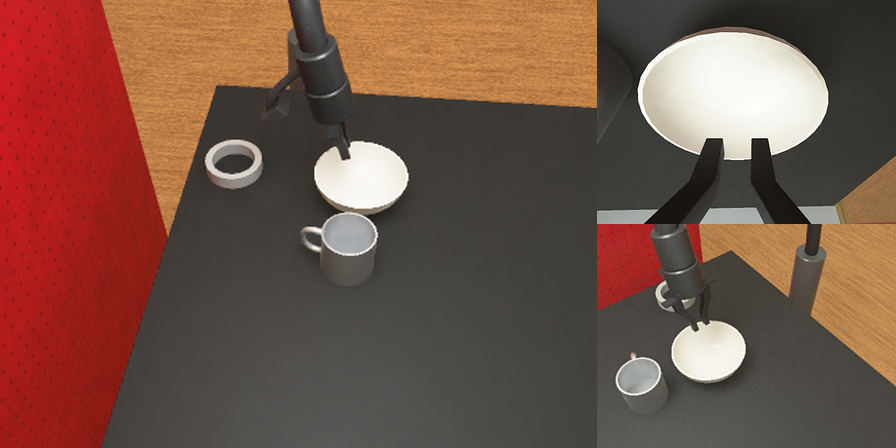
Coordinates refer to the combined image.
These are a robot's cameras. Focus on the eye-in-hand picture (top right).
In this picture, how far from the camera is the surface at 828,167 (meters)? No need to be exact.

0.37 meters.

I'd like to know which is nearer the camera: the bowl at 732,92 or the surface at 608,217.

That would be the bowl at 732,92.

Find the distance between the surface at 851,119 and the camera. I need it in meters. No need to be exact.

It's 0.26 meters away.

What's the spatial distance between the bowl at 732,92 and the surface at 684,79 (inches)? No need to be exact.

Somewhere around 2 inches.

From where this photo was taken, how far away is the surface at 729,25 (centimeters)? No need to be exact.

I'd estimate 16 centimeters.

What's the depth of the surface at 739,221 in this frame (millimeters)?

565 millimeters.

